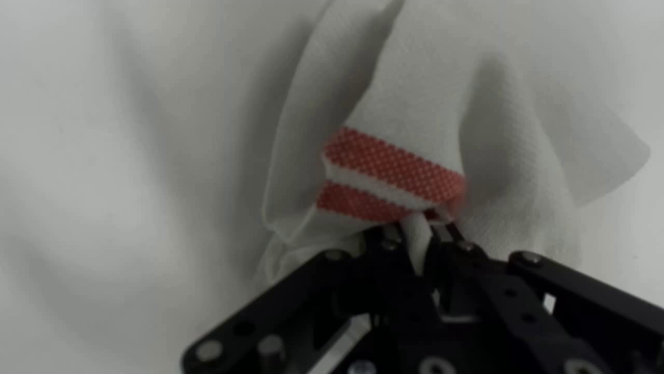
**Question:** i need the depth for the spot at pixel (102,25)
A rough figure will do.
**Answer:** The camera is 14 cm from the spot at pixel (102,25).

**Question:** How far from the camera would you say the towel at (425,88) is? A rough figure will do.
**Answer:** Roughly 14 cm from the viewpoint.

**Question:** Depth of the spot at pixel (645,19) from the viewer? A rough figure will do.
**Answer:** I'd estimate 17 cm.

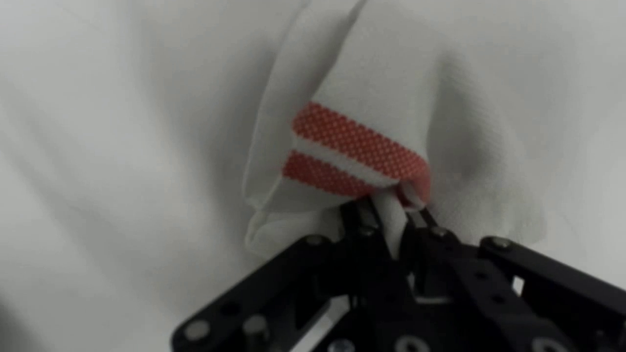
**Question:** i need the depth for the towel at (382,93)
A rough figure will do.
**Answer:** The camera is 14 cm from the towel at (382,93).

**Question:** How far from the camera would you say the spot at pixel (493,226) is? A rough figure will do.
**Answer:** Roughly 16 cm from the viewpoint.

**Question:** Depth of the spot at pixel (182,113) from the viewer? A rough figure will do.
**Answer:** I'd estimate 19 cm.

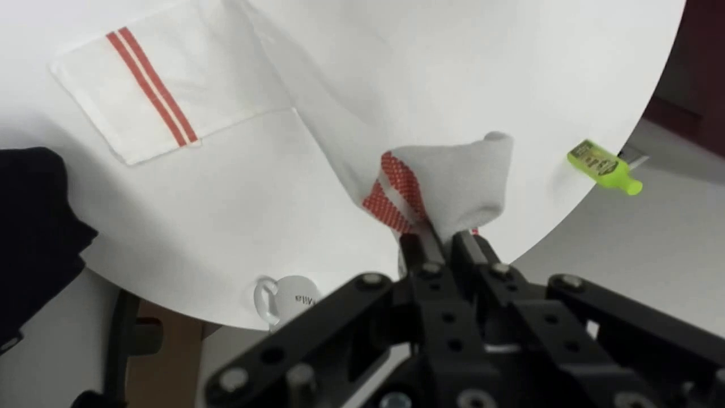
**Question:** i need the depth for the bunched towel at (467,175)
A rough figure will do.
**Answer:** The camera is 17 cm from the bunched towel at (467,175).

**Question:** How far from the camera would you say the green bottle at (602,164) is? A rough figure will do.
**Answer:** Roughly 61 cm from the viewpoint.

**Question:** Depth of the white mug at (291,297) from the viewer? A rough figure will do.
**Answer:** I'd estimate 66 cm.

